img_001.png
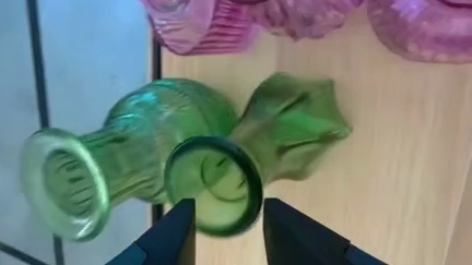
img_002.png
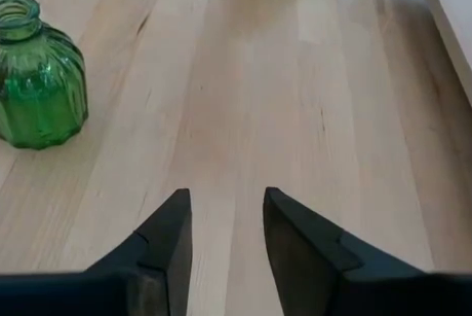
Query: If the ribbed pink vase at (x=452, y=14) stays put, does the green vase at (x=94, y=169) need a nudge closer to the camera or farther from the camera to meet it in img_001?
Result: closer
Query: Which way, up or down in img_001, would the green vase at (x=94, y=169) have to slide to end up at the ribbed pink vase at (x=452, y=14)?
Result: up
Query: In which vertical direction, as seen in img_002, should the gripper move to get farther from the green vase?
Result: down
